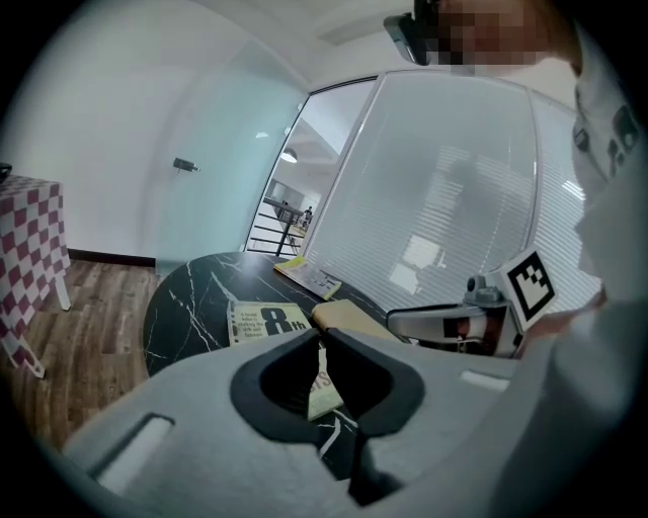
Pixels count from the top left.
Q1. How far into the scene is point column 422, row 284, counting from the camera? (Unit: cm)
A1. 63.4 cm

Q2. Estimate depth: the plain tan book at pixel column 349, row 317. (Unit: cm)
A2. 42.4 cm

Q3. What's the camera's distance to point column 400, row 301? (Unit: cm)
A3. 68.5 cm

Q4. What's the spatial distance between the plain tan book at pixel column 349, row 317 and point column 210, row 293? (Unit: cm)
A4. 38.0 cm

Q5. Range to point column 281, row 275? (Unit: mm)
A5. 591 mm

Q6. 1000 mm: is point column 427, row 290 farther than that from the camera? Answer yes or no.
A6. no

